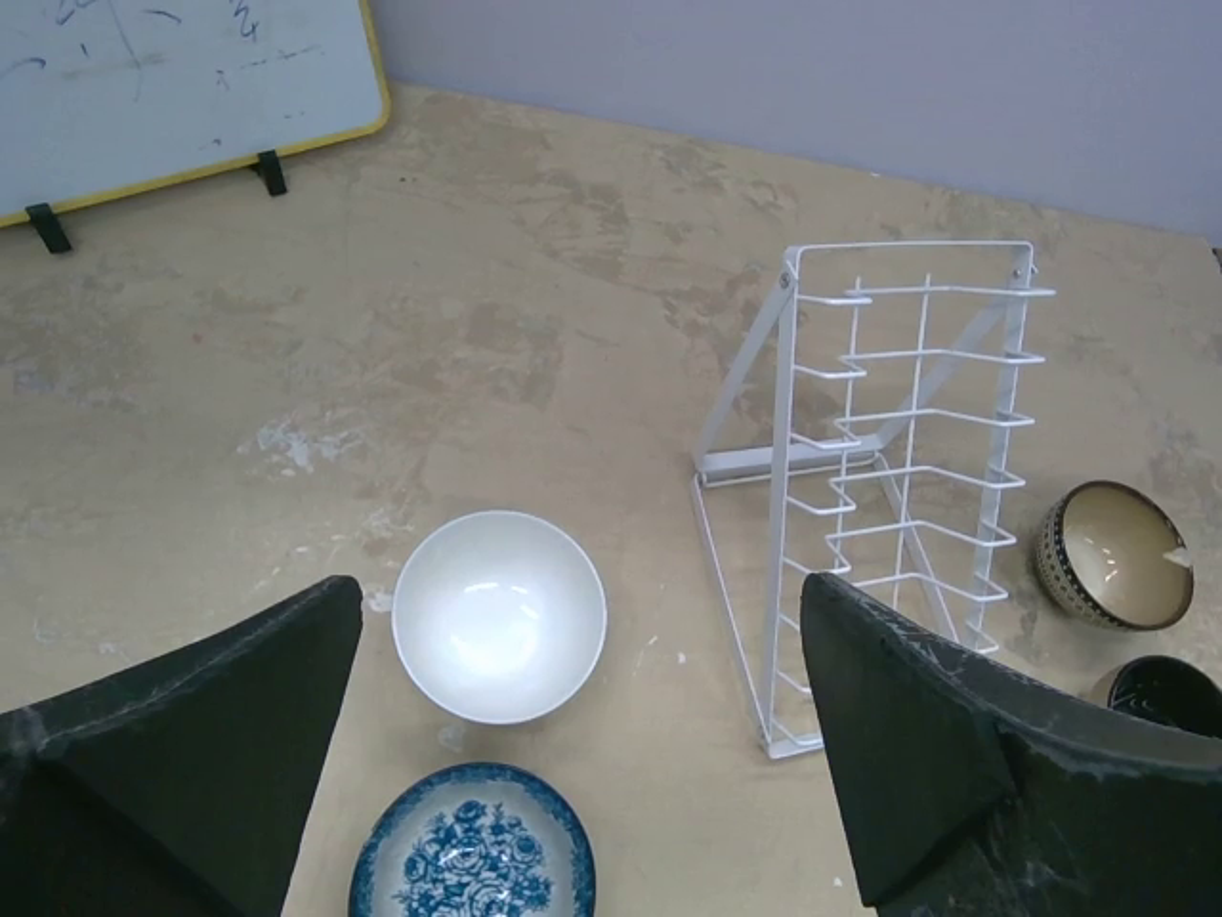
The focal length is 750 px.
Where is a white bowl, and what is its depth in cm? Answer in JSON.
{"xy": [499, 616], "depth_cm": 44.2}
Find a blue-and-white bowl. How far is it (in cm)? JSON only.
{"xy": [472, 845], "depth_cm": 40.7}
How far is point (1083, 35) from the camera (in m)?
0.604
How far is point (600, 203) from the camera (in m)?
0.625
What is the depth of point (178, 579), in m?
0.436
